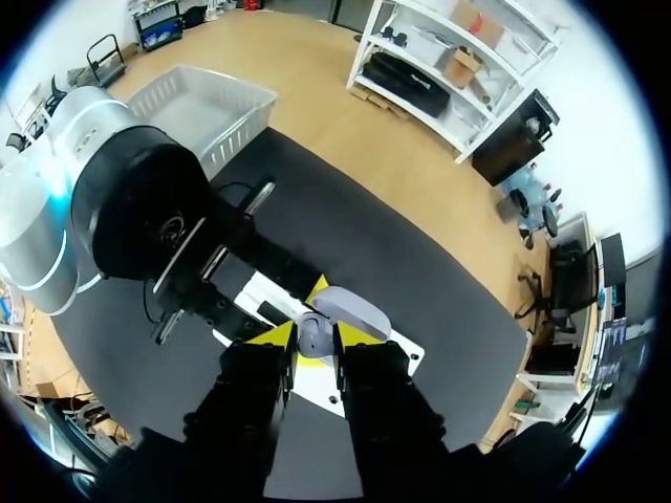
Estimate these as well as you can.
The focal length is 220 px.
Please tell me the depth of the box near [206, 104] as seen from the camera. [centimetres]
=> 39.3 cm.
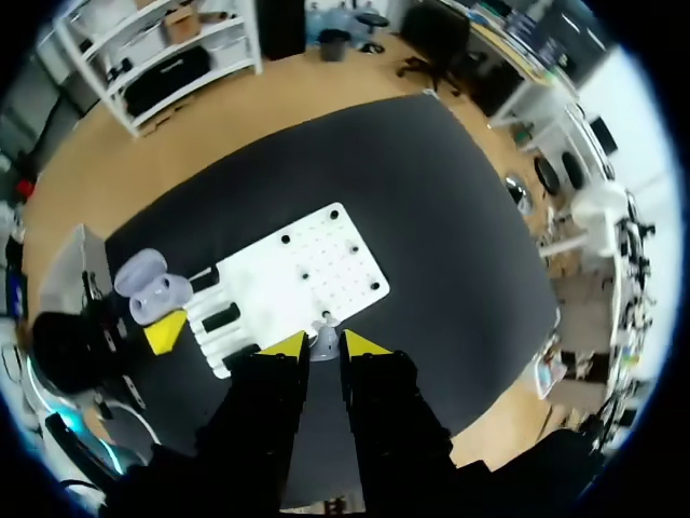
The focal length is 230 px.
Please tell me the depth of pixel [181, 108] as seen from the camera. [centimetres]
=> 126.6 cm.
